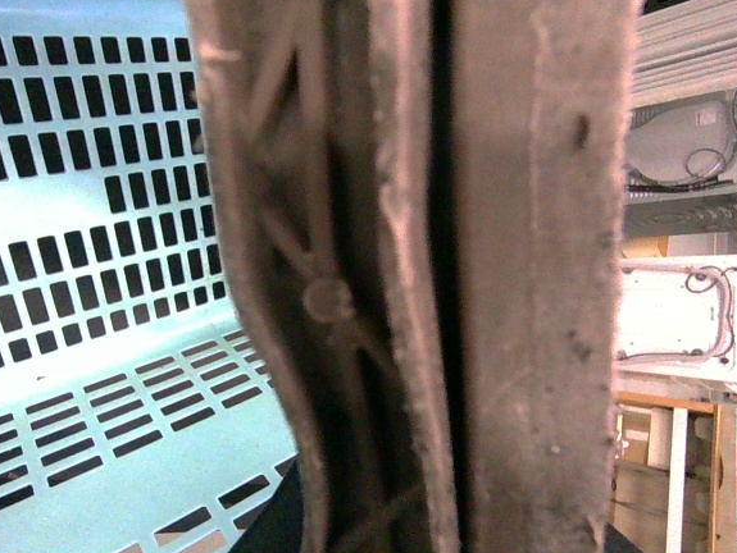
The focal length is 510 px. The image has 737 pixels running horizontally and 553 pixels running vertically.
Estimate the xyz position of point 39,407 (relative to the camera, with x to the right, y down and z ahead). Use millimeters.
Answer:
(-179, 71, 270)

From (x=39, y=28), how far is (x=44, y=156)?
0.195ft

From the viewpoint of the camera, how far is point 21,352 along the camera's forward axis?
269mm

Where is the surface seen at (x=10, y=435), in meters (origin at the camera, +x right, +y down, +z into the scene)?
(-0.183, 0.082, 0.253)

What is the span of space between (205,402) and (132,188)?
12.7 cm

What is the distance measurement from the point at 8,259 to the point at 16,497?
116 mm

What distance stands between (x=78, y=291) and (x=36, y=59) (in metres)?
0.12

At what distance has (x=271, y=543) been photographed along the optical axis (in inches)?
2.30

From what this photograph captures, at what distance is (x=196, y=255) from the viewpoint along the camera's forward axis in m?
0.32

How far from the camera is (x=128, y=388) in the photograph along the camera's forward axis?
0.29 m

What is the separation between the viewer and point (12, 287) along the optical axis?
10.18 inches

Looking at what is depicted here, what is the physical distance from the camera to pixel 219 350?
32.0 cm

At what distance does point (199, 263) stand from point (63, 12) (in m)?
0.15

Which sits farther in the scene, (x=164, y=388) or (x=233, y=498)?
(x=164, y=388)

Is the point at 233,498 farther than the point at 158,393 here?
No

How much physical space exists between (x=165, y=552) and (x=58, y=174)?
7.51 inches

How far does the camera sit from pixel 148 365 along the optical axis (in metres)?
0.30

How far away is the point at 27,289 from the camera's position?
0.26 m

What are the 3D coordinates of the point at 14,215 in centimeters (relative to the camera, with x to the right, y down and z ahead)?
(-17.8, -3.1, 25.1)

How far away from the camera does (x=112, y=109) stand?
26.7 cm
